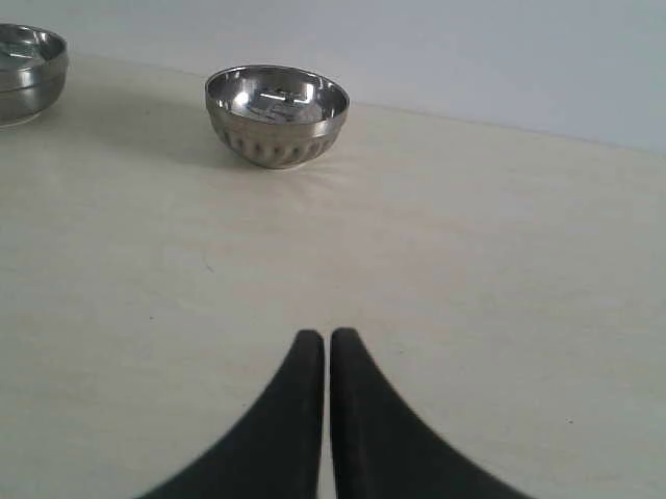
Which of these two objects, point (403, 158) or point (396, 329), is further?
point (403, 158)

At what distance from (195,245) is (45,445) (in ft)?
0.54

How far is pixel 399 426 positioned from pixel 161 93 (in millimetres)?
586

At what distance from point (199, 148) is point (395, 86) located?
269 mm

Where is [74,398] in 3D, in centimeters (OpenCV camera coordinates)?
(-13.5, 9.0, 27.2)

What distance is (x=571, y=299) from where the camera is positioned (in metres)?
0.39

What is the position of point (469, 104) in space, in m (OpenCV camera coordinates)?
(0.172, -0.154, 0.640)

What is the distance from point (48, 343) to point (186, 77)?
43.1 cm

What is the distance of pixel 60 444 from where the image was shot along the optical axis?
0.25 m

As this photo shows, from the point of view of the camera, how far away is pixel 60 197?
0.41 metres

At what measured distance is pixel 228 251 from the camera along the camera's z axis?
15.13 inches

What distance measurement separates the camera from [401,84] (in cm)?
63.7

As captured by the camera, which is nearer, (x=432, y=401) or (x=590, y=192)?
(x=432, y=401)

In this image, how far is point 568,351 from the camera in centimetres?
34.9

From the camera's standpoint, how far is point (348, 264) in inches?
15.43

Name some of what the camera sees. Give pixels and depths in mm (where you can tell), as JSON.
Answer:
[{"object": "dimpled bowl", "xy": [276, 115]}, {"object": "banded bowl", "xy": [28, 72], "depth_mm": 474}]

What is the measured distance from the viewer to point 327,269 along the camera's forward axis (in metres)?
0.38

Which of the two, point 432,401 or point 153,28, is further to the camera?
point 153,28
